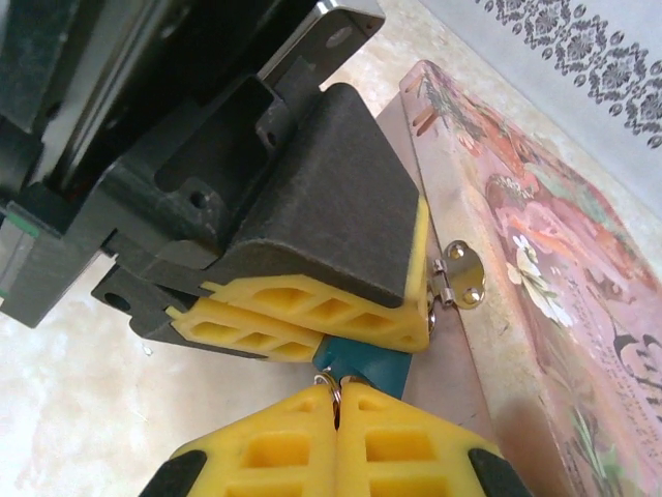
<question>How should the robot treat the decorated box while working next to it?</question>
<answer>Keep the gripper from scraping its painted surface or knocking its metal clasp.</answer>
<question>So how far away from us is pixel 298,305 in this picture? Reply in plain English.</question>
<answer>Its depth is about 8.3 cm.</answer>
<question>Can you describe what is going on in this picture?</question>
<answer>Two grippers with yellow fingers meet near a small teal item that has metal rings on it. Beside them is a pinkish box decorated with flowers and fitted with a metal clasp. The surface below is pale and mottled, and a white material with a dark pattern shows at the top right.</answer>
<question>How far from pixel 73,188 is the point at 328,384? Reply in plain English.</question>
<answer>Around 6.3 cm.</answer>
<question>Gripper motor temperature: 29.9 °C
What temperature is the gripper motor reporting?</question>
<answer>29.9 °C</answer>
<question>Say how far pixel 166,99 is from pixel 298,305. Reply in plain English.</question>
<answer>4.4 cm or so.</answer>
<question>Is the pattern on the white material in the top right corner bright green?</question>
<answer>No, that pattern is dark grey or black.</answer>
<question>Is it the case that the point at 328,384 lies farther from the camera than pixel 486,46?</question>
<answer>no</answer>
